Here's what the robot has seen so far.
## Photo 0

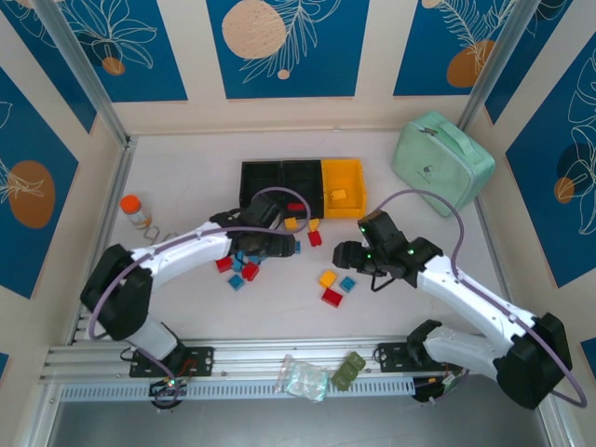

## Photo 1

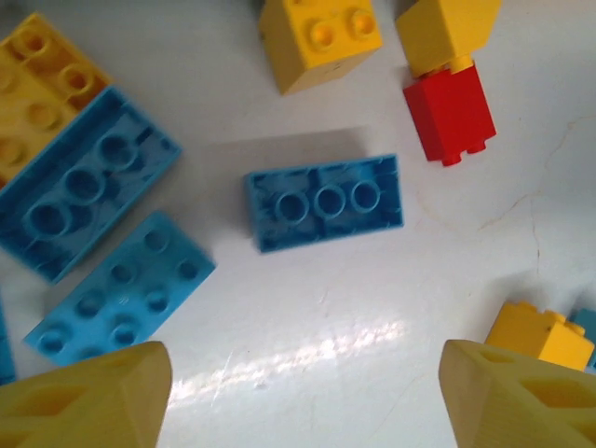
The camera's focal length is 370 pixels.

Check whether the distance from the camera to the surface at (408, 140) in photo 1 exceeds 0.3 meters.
Nope.
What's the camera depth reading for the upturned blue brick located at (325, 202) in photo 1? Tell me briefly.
Maybe 0.156 meters.
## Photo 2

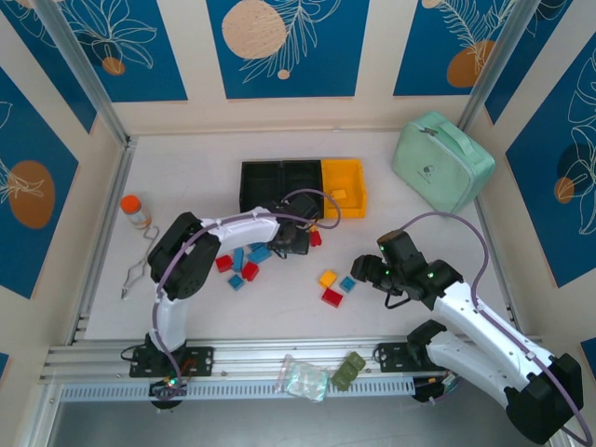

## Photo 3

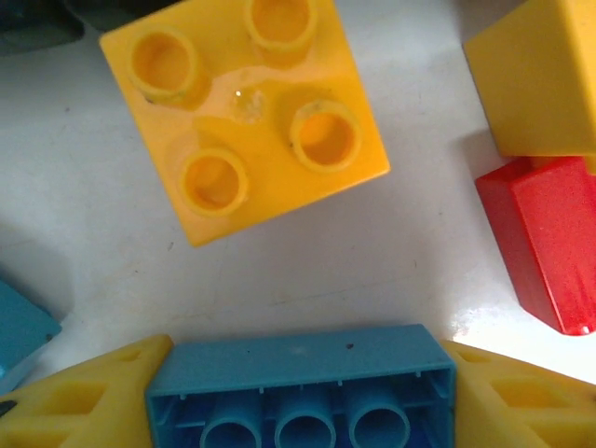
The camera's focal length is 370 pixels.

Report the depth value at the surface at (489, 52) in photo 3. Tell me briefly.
Estimated at 0.077 meters.
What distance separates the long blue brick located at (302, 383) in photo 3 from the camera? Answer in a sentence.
It's 0.075 meters away.
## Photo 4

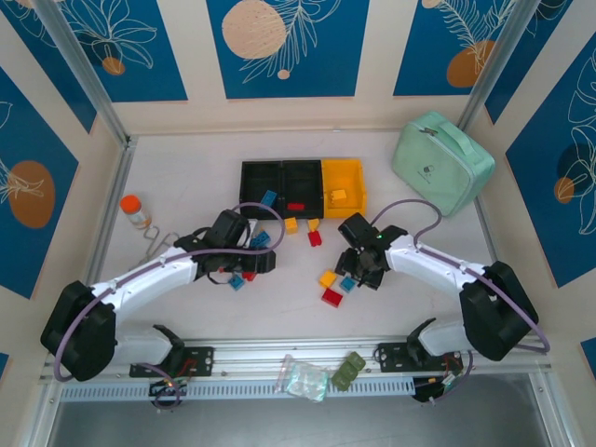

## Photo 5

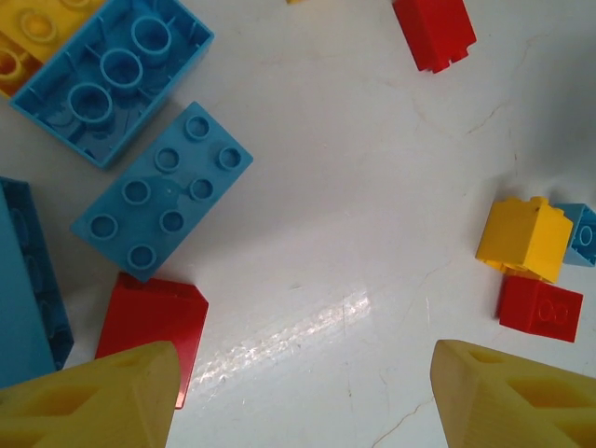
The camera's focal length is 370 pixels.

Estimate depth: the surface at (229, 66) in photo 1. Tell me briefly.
Roughly 0.155 meters from the viewpoint.
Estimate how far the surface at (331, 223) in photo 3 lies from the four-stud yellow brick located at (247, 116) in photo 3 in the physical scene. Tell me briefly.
Looks like 0.047 meters.
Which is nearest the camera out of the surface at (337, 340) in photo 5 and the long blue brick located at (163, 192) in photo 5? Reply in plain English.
Should be the long blue brick located at (163, 192) in photo 5.
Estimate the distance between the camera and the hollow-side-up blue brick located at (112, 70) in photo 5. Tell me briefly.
Roughly 0.125 meters.
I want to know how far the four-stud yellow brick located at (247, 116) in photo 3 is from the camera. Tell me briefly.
0.050 meters from the camera.
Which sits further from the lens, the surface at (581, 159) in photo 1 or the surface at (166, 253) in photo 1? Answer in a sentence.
It would be the surface at (581, 159) in photo 1.
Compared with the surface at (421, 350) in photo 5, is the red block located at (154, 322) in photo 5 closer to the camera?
Yep.
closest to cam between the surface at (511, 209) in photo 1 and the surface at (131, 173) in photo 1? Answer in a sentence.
It looks like the surface at (131, 173) in photo 1 is nearer.
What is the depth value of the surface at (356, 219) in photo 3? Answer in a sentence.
I'd estimate 0.092 meters.
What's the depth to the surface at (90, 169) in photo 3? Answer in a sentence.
It's 0.088 meters away.
